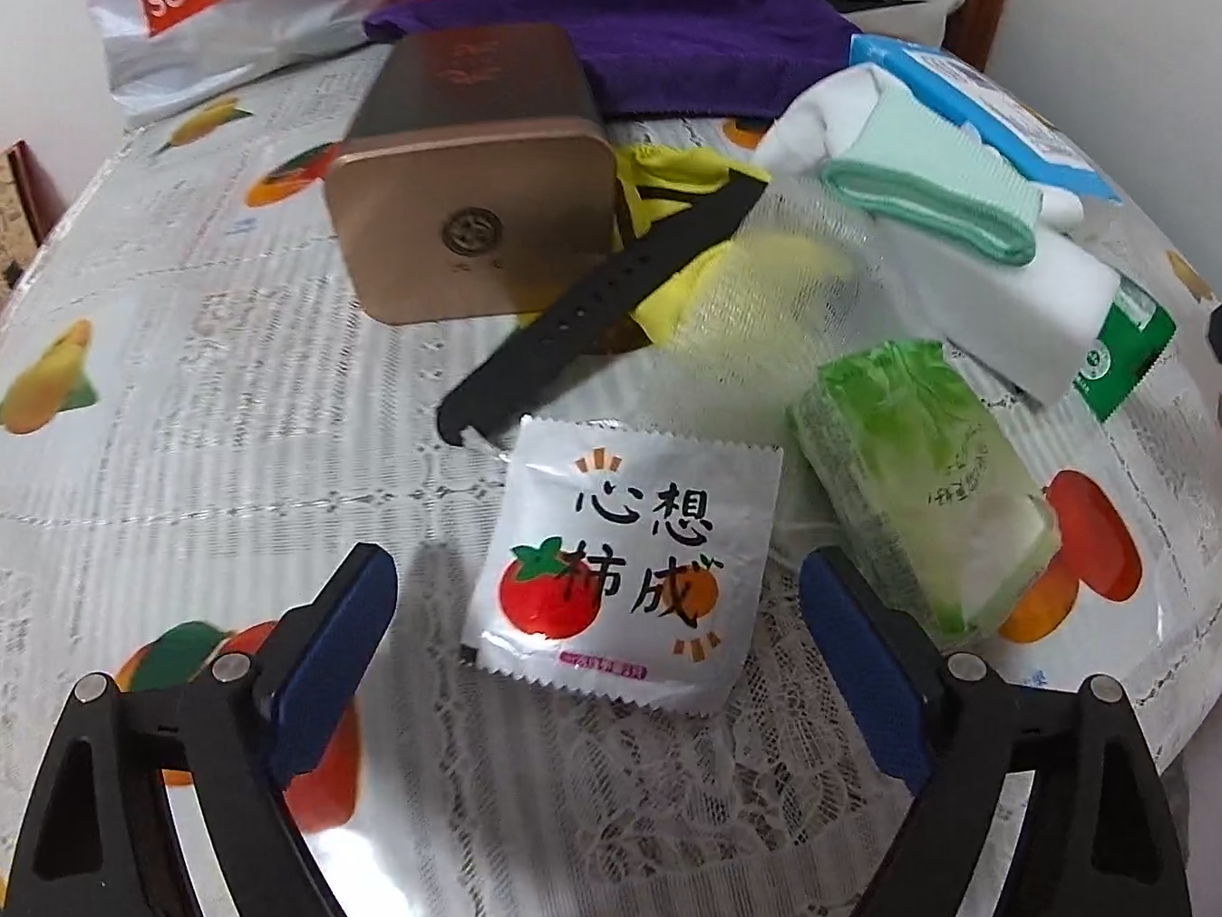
which direction in depth does the purple towel at (x=761, y=58) travel to get to the white crinkled persimmon-print packet at (x=619, y=582): farther from the camera or closer to it?
=> closer
Is the gripper opening of 8 centimeters too narrow to fit around the white crinkled persimmon-print packet at (x=619, y=582)? Return a boolean.
=> false
In the picture, is the green-and-white soft tissue packet at (x=947, y=521) further left or further right than the white crinkled persimmon-print packet at (x=619, y=582)?
=> right
in the picture, is the purple towel at (x=761, y=58) down or up relative to the green-and-white soft tissue packet at (x=947, y=521)?
=> up
